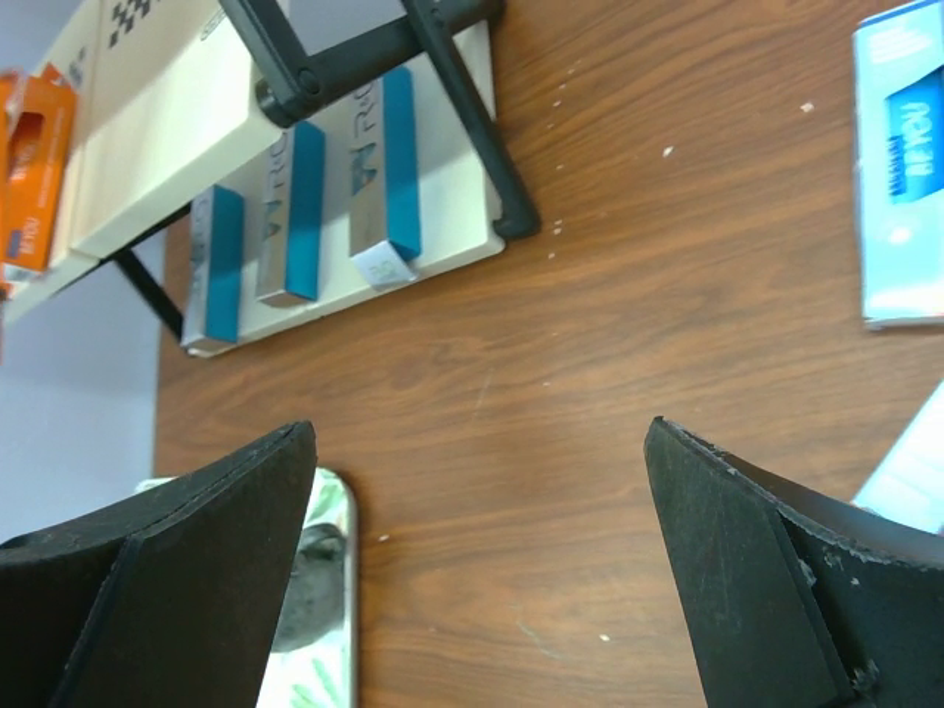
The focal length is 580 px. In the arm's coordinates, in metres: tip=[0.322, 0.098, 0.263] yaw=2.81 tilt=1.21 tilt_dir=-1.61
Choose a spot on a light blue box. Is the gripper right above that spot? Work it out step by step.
Light blue box: pixel (903, 177)
Going straight down, the gripper lands at: (739, 468)
Gap right in the image ~ 0.100 m
Gap up in the image ~ 0.136 m
Image right, in the arm's axes = (cos(yaw), sin(yaw)) = (cos(2.81), sin(2.81)) = (-0.946, 0.326)
Image up, in the arm's axes = (-sin(yaw), cos(yaw)) = (-0.326, -0.946)
Move = gap right * image right + gap up * image up = 0.100 * (-0.946, 0.326) + 0.136 * (-0.326, -0.946) = (-0.139, -0.096) m
Goal = tip + move = (0.322, 0.098) + (-0.139, -0.096) = (0.183, 0.002) m
Length of the move = sqrt((-0.139)**2 + (-0.096)**2) = 0.169 m
Lined up (within 0.02 m)? 0.169 >= 0.02, so no
